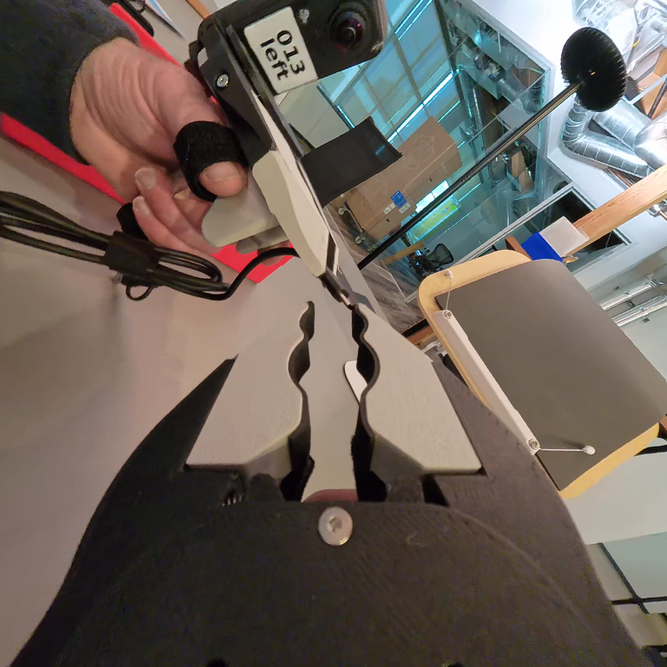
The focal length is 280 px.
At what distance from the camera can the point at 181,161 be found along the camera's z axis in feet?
0.43

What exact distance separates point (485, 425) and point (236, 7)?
0.24 metres

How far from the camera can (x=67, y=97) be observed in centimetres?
15.0

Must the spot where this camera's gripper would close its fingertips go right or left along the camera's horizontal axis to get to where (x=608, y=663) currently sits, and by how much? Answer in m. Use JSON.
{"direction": "right", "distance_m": 0.036}

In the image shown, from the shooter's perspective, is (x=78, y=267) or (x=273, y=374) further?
(x=78, y=267)

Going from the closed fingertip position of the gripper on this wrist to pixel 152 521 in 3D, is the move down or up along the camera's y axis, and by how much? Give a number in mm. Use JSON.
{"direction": "down", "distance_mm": 51}

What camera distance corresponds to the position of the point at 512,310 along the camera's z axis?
1.421 feet

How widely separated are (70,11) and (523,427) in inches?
19.83

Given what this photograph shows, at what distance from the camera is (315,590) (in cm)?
4.2

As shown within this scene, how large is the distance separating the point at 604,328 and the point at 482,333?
0.827 ft

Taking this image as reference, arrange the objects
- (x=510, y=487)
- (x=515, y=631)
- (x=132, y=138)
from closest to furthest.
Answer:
1. (x=515, y=631)
2. (x=510, y=487)
3. (x=132, y=138)

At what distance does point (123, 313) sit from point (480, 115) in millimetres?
6555

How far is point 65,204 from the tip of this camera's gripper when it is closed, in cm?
28.3

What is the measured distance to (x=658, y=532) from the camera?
3186 millimetres

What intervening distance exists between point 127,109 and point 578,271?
4322 mm

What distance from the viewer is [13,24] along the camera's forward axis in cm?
13.7

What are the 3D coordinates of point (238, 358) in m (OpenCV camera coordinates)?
(-0.032, 0.008, 0.095)

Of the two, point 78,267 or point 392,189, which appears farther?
point 392,189

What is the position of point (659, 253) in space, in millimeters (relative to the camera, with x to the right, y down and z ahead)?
(3691, -902, 3165)

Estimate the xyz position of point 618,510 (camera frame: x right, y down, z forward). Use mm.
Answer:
(3434, 2130, 3367)

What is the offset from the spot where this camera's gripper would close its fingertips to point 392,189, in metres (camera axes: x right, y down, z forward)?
(0.772, -1.879, 3.520)

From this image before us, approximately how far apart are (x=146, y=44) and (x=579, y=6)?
3.64 metres

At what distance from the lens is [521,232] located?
4.45m

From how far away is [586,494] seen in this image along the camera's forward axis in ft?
11.57

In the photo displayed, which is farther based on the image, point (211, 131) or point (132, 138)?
point (132, 138)

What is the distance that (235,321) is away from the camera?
0.33 metres

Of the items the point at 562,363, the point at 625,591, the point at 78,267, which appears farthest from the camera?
the point at 625,591
